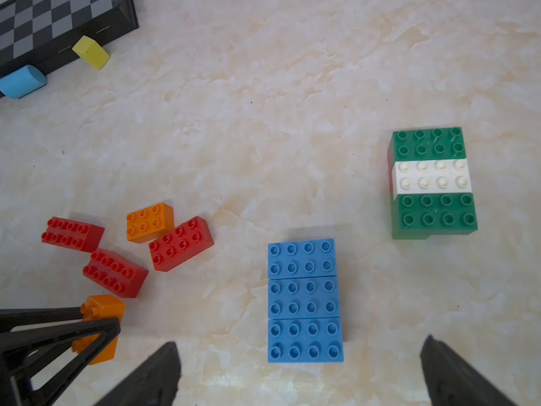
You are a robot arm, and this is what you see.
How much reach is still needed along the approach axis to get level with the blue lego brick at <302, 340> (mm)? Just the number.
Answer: 86
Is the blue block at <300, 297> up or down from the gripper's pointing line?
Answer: down
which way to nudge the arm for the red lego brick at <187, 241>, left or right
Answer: left
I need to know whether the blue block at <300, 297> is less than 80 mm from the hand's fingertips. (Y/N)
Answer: N
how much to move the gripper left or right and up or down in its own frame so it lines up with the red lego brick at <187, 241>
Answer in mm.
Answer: left 131, then down 59
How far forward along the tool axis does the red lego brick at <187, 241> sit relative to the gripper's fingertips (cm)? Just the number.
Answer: 17.7
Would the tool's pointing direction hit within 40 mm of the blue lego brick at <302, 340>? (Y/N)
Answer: N
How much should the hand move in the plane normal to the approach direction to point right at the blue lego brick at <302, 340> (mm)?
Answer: left 2, then down 94
